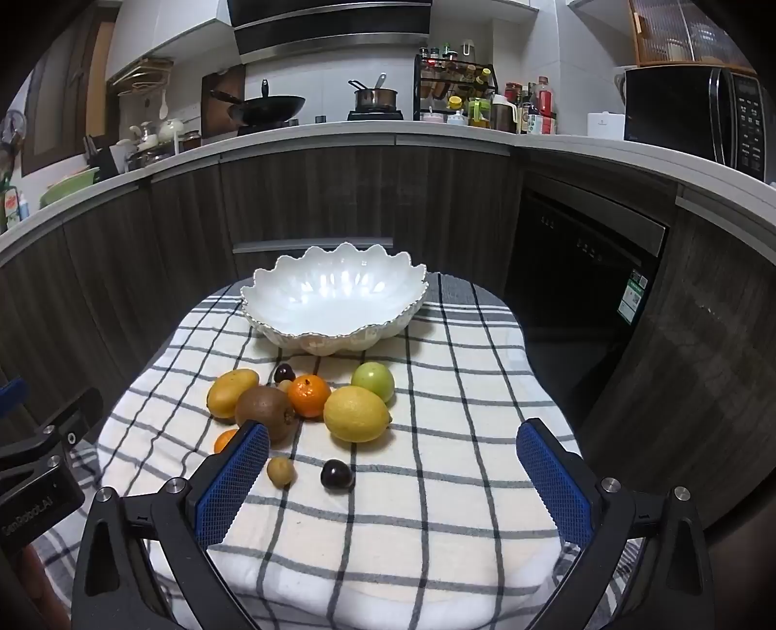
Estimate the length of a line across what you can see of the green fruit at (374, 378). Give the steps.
Physical span ≈ 4.7 cm
Endpoints: (356, 368), (395, 390)
Span in pixels = √((395 − 356)² + (390 − 368)²) = 45 px
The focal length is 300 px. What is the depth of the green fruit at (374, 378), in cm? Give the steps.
Depth = focal length × physical span ÷ span in pixels = 300 × 4.7 ÷ 45 = 31.3 cm
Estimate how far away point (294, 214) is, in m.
0.89
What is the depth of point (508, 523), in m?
0.21
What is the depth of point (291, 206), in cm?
87.1
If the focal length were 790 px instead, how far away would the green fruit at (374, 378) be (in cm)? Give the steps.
Depth = focal length × physical span ÷ span in pixels = 790 × 4.7 ÷ 45 = 82.5 cm
